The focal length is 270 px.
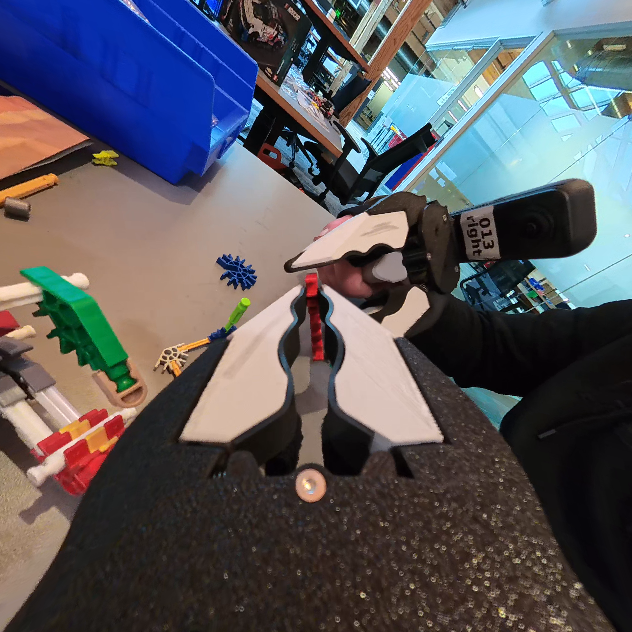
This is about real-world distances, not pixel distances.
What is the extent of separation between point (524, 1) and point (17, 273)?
5.768m

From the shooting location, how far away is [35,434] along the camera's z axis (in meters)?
0.093

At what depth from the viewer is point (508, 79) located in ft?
9.722

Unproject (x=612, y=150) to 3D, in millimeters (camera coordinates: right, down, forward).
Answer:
(2219, -1236, 1985)

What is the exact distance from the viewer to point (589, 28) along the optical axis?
2388 millimetres

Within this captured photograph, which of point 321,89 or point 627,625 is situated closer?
point 627,625

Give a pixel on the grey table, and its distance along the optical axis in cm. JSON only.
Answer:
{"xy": [154, 239], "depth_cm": 20.8}

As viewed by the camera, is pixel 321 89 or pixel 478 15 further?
pixel 478 15

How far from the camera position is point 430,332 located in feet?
1.228

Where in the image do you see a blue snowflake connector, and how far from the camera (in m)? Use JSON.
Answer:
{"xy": [237, 272], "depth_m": 0.235}

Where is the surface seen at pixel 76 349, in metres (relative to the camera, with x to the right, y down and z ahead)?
(-0.075, 0.011, 0.083)

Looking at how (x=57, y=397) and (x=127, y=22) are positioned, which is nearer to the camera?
(x=57, y=397)

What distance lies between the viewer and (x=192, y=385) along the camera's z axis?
7.7cm

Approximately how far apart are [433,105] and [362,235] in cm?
574.9

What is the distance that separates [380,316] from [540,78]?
4.564 m

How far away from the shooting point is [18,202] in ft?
0.494

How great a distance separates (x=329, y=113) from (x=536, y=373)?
190.6 centimetres

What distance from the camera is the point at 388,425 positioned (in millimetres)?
66

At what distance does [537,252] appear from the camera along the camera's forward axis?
0.174 metres
